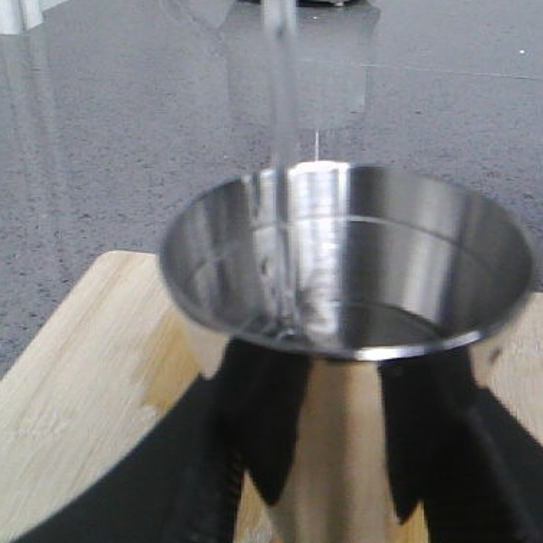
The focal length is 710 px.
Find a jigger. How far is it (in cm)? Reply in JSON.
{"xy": [341, 407], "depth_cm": 7.5}
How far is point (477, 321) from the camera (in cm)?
10.2
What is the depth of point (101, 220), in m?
0.419
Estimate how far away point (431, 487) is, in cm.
11.1
